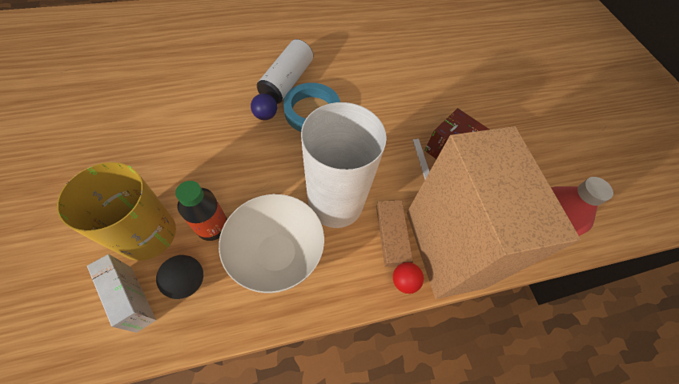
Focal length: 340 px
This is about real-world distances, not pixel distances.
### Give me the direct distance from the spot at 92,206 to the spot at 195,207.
About 143 mm

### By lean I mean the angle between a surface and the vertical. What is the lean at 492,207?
About 90°

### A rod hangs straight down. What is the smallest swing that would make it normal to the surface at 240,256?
About 44°

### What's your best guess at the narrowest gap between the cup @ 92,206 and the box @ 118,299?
About 8 mm

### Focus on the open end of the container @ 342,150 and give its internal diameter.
About 97 mm

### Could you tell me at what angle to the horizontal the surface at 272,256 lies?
About 0°

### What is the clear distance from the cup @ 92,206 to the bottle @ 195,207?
About 25 mm

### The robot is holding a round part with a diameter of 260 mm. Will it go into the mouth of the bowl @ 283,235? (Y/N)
N

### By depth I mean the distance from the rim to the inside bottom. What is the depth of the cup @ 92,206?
About 119 mm

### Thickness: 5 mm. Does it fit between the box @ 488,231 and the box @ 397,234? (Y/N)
Y

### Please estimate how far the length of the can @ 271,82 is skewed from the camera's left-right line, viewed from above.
About 66°

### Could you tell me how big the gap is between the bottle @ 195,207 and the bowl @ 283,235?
About 15 mm

